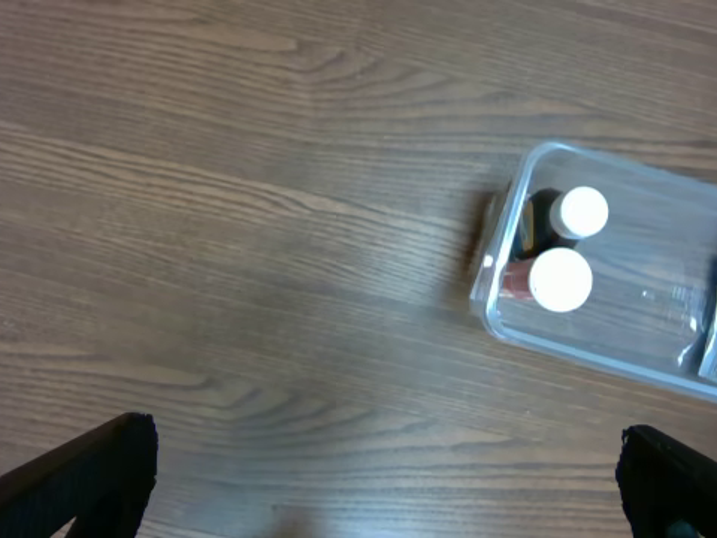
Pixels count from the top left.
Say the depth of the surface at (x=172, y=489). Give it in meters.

0.391 m

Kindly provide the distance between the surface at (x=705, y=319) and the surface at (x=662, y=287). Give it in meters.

0.048 m

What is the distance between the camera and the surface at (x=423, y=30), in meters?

0.406 m

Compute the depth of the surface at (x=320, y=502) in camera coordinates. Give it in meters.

0.391 m

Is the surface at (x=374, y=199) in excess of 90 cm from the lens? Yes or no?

no

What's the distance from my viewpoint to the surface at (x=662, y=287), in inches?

15.7 in

